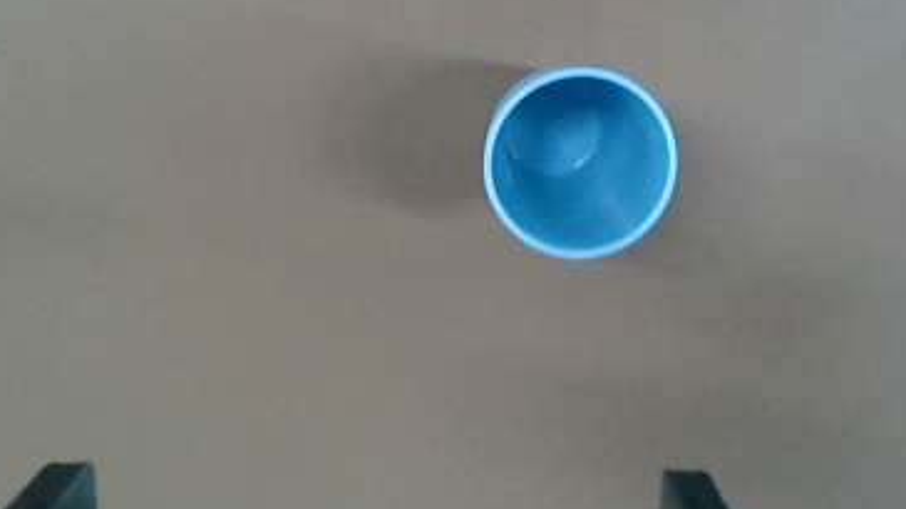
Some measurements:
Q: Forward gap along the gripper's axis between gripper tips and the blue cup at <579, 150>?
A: 33.0 cm
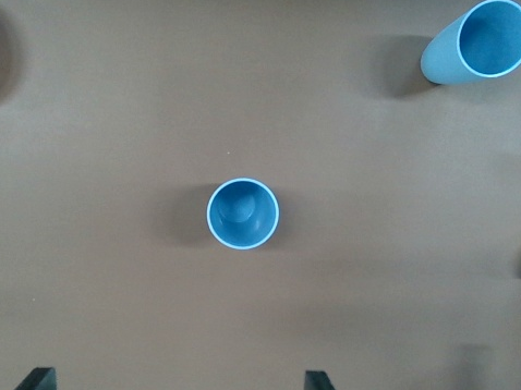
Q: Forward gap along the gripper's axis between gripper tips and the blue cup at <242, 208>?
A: 40.2 cm
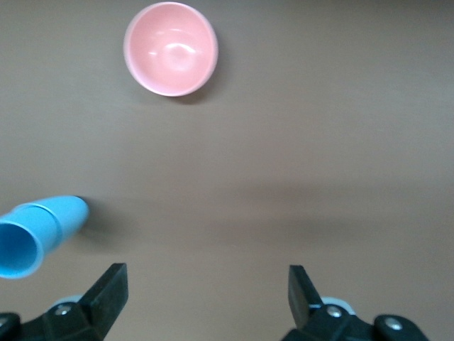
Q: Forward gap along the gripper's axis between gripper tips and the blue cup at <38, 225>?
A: 19.0 cm
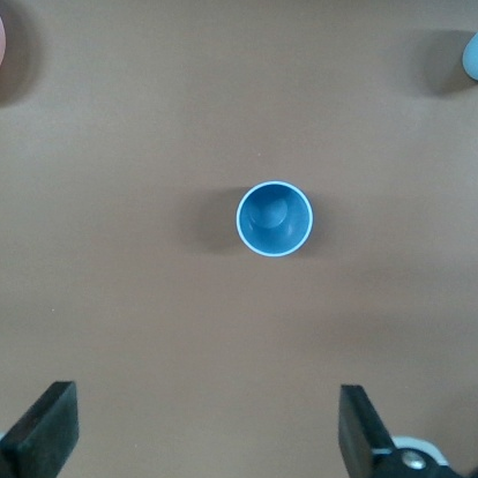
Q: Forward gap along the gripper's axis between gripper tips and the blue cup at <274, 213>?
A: 40.3 cm
